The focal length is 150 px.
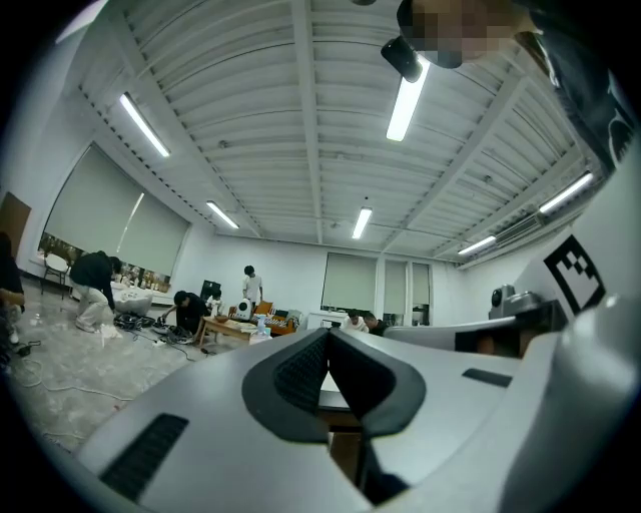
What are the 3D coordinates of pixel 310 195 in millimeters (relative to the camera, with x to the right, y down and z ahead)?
(-223, -1139, 2743)

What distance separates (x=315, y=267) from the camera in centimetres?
441.2

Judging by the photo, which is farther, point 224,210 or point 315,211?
point 224,210

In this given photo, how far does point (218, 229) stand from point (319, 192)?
4178 millimetres

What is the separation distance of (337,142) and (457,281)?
535.9cm

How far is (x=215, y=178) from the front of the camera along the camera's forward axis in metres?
2.284

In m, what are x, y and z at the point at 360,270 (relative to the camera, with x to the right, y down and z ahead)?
(1.109, 0.422, 4.409)

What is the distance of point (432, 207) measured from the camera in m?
2.446

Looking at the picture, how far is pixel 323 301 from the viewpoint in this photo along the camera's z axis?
13.587ft

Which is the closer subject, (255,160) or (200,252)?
(255,160)

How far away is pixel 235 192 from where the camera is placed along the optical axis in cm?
281.2

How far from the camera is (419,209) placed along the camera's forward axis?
2.440 meters

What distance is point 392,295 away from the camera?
414.6cm

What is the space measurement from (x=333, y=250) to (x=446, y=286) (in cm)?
380.8

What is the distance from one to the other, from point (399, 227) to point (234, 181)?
11.366 ft

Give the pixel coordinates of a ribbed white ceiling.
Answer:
(301, 129)

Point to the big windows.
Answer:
[352, 283]

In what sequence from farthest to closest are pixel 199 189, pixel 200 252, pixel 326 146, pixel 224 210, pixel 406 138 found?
pixel 200 252 → pixel 224 210 → pixel 199 189 → pixel 326 146 → pixel 406 138

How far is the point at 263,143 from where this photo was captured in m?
1.722
